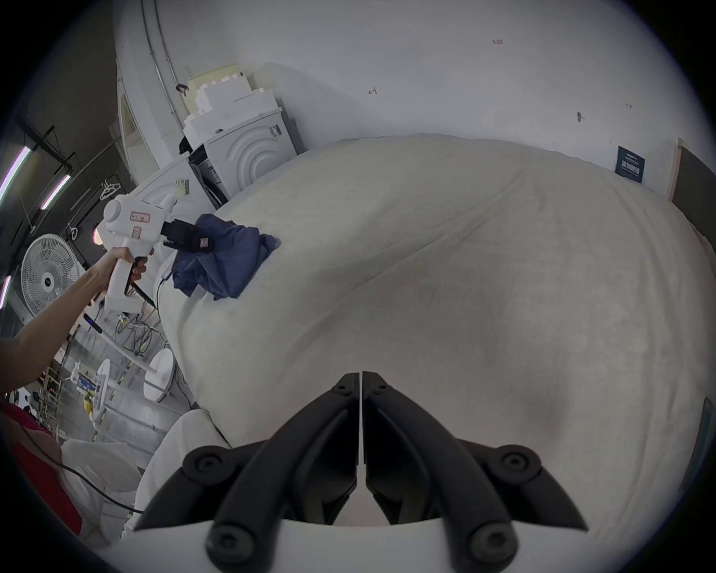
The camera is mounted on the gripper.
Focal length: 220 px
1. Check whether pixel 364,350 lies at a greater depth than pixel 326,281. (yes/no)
no
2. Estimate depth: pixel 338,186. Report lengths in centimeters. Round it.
I'd say 53 centimetres.
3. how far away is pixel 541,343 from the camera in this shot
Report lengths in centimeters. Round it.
Pixel 541,343 sits about 17 centimetres away.
